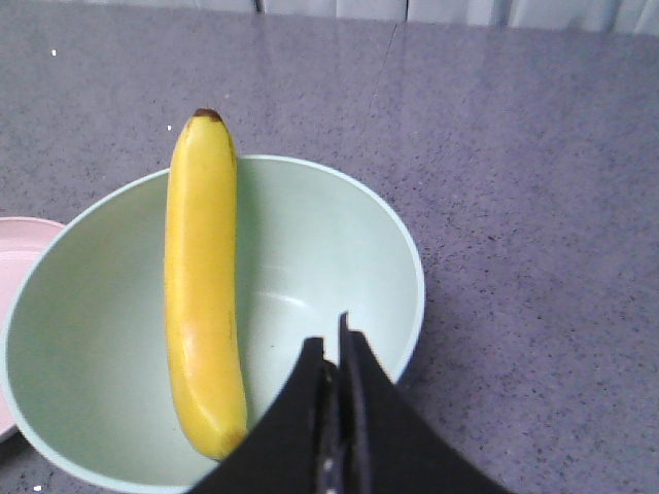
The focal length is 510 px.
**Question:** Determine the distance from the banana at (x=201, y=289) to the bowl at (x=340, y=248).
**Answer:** Around 89 millimetres, point to point.

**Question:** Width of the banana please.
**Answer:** Looks like 39 millimetres.

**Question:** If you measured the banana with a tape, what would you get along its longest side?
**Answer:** It measures roughly 182 millimetres.

